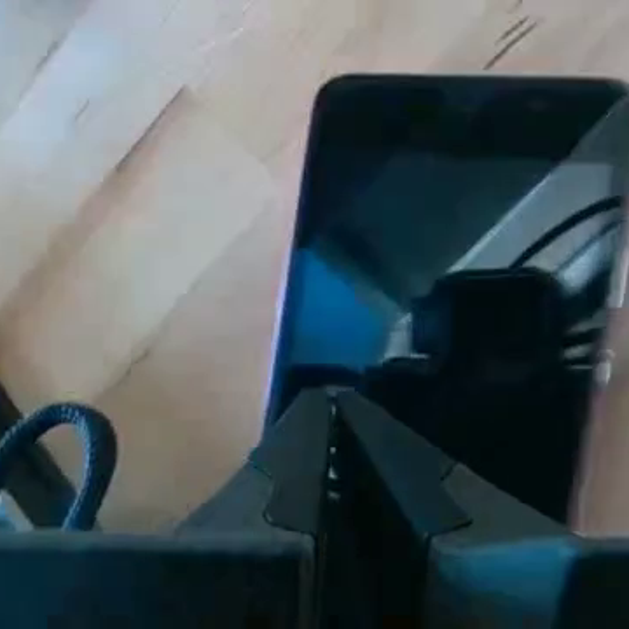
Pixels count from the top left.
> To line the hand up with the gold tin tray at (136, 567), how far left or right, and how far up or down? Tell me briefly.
I can't spot any gold tin tray.
> Where in the image can you see a black phone?
(463, 228)
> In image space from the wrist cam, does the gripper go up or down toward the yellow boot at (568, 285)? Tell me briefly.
I can't see the yellow boot here.
